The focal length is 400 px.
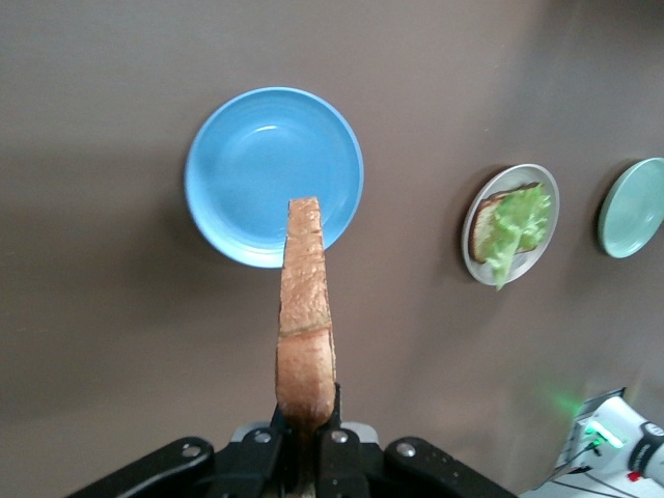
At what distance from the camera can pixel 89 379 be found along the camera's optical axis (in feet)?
1.478

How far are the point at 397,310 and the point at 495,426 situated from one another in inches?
18.00

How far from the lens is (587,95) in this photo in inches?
24.93

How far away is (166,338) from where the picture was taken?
0.474m

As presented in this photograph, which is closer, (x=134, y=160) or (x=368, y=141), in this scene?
(x=134, y=160)

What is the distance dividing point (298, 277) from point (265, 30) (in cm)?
34.6

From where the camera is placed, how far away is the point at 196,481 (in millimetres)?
105

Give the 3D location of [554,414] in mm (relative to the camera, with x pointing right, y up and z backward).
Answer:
(533, -393, -971)

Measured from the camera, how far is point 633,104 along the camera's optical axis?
688 millimetres

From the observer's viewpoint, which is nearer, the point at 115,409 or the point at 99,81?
the point at 99,81

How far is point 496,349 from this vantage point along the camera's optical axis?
0.769 meters

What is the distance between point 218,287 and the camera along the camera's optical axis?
47.9 centimetres

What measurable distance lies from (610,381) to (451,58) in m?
0.979

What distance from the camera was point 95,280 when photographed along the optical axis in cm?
41.7

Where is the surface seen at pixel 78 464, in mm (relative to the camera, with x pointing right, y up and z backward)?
(-310, -254, -481)

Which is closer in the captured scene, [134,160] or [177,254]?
[134,160]

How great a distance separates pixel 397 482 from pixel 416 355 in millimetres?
595

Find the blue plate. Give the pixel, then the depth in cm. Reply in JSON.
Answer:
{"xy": [239, 176], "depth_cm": 43.9}
